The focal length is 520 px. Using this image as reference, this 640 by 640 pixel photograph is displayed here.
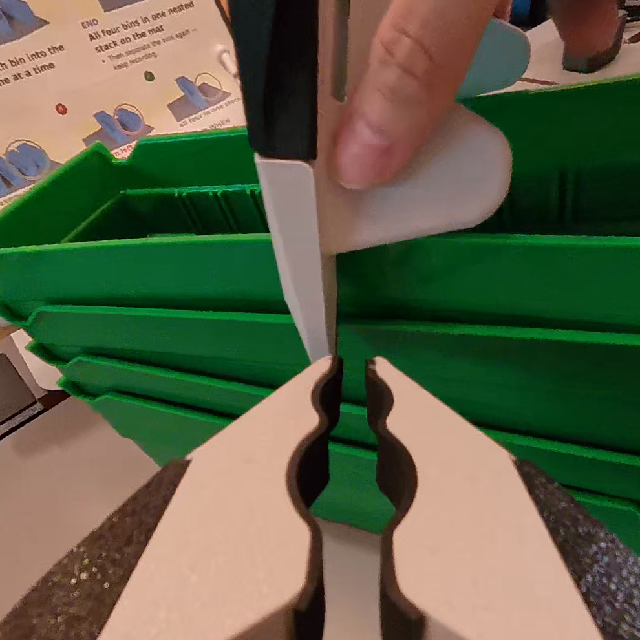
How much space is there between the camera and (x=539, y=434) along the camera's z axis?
0.17 m

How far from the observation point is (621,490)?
0.16 metres

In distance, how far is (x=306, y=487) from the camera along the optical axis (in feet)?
0.31

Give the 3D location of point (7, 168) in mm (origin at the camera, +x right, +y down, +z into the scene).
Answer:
(-193, -87, 364)

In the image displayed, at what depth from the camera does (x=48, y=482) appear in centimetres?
36.7

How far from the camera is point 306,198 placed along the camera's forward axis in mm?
134

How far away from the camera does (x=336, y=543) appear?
0.28 m

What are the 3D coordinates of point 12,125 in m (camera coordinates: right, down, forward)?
(-0.188, -0.113, 0.368)

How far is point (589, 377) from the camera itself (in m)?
0.14

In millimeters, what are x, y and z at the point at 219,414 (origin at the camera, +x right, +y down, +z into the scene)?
(-46, 47, 244)

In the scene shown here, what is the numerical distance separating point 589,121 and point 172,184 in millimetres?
201

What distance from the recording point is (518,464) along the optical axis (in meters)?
0.09

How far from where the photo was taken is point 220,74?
0.43 metres
